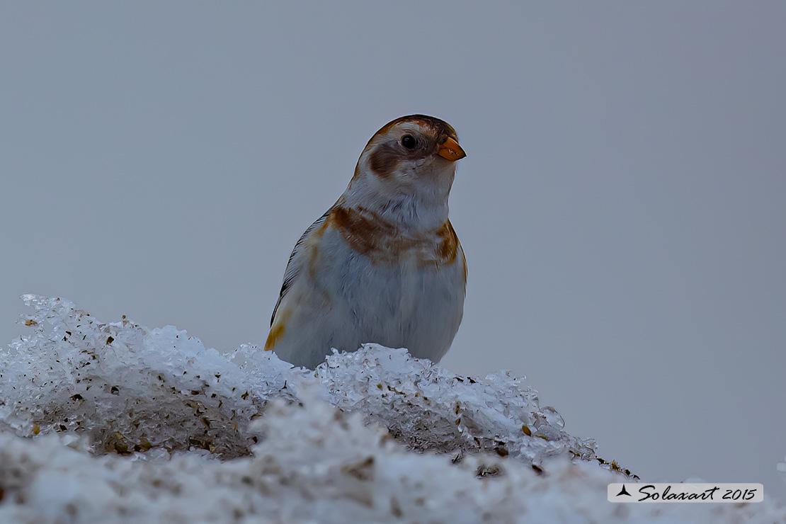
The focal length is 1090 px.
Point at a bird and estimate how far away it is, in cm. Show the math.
Location: (379, 256)
Opposite edges: (314, 367), (445, 122)
Size in pixels = √((445 - 314)² + (367 - 122)²) = 278 px
Real size ≈ 10.5 cm
Distance from the camera = focal length × real size / size in pixels = 1090 × 10.5 / 278 = 41.2 cm
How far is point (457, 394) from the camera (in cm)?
32.3
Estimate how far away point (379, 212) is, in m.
0.411
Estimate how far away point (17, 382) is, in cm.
31.4
